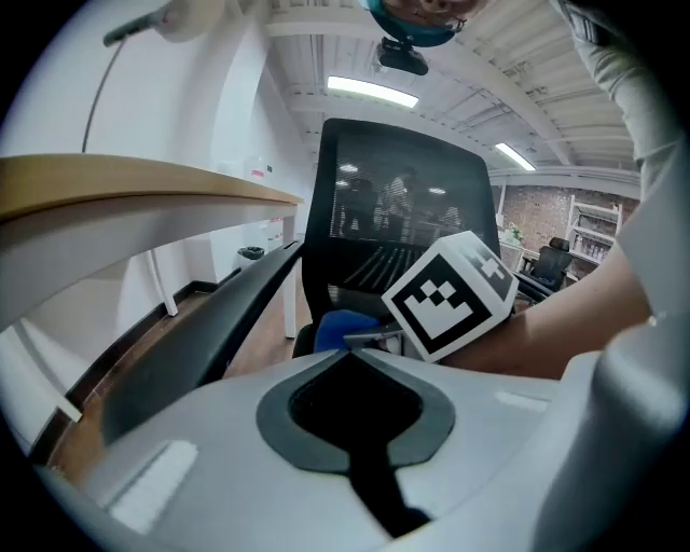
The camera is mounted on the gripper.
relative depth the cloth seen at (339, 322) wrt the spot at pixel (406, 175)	-0.107 m
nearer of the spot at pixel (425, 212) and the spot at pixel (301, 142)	The spot at pixel (425, 212)
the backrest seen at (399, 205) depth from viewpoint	0.336 m
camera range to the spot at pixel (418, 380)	0.064 m
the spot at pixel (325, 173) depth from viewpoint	0.309 m
